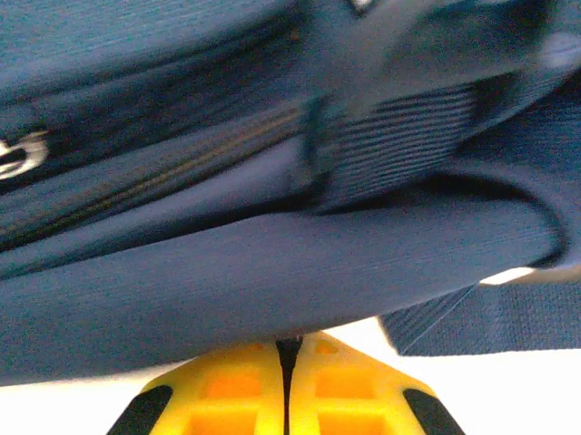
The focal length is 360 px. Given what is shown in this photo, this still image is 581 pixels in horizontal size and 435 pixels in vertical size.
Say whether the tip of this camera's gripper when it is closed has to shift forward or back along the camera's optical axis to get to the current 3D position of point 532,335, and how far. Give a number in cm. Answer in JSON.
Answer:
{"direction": "forward", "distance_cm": 3.5}

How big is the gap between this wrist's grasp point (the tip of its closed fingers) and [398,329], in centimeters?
5.3

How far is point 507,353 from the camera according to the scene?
131mm

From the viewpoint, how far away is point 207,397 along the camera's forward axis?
2.47 inches

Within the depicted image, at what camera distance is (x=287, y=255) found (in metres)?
0.07

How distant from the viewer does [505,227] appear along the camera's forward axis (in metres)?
0.08

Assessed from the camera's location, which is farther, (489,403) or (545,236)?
(489,403)

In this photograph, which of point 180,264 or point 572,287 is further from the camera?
point 572,287

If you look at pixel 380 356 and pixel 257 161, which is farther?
pixel 380 356

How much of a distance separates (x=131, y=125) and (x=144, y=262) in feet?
0.10

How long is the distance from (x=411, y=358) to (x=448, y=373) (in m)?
0.01

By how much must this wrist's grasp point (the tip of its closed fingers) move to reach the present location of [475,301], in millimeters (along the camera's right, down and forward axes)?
(70, -4, 38)

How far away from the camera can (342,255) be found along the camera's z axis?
73 mm

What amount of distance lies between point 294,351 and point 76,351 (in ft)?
0.15

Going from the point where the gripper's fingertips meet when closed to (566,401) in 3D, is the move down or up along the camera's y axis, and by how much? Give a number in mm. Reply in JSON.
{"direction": "down", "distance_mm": 30}

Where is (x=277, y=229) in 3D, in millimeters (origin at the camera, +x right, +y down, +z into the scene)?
(-2, 2, 76)

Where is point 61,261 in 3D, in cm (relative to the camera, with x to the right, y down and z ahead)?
(-5.0, 0.9, 7.8)

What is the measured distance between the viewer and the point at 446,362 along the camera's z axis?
129 mm

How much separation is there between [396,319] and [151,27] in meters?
0.12

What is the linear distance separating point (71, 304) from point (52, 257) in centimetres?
1.5

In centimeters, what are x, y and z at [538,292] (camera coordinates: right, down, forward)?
(9.4, 2.7, 13.1)

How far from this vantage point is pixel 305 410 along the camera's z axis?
0.188 feet

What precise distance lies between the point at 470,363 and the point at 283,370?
0.295 feet

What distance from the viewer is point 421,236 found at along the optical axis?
7.6 cm

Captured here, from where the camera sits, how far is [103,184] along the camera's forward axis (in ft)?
0.26
